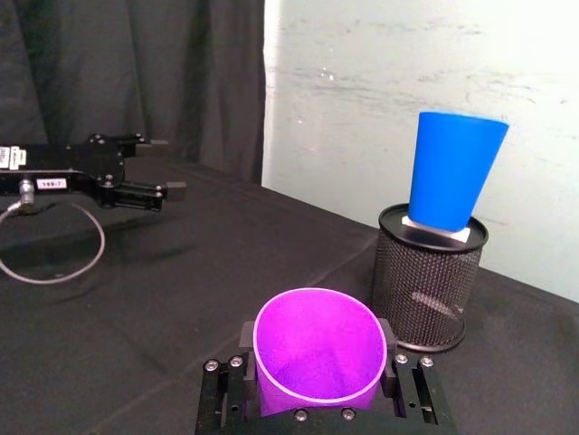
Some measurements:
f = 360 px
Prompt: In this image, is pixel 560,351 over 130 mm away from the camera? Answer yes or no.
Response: Yes

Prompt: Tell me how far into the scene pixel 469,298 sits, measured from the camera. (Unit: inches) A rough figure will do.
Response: ~14 in

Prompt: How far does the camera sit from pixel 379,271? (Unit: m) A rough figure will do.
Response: ~0.30 m

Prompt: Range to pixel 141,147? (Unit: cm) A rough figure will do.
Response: ~38 cm

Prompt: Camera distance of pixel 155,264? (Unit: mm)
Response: ~391 mm

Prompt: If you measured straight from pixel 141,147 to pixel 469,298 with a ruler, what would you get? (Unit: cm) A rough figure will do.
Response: ~38 cm

